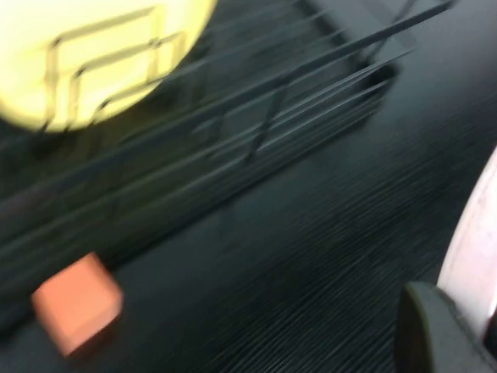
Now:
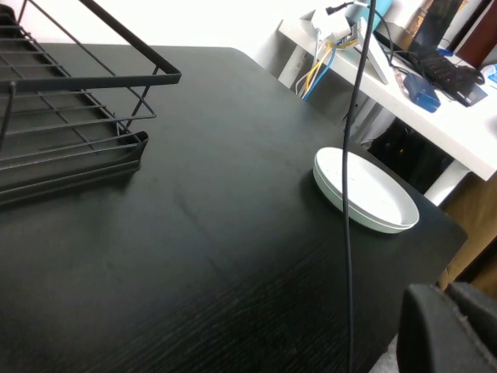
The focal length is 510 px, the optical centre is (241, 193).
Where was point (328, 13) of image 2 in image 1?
out of view
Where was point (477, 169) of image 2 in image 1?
out of view
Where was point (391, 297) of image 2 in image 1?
out of view
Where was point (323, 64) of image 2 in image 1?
out of view
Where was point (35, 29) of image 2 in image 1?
out of view
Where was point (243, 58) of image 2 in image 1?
out of view
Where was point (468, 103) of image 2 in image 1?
out of view
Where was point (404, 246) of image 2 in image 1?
out of view
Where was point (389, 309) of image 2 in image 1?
out of view
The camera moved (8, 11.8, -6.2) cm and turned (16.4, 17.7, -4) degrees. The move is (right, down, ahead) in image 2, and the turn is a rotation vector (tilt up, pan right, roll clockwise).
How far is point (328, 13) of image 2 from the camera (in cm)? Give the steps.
In image 1: out of view, so can't triangulate
Estimated depth ≈ 130.8 cm
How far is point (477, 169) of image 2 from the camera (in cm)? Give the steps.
In image 1: out of view, so can't triangulate
Estimated depth ≈ 115.0 cm
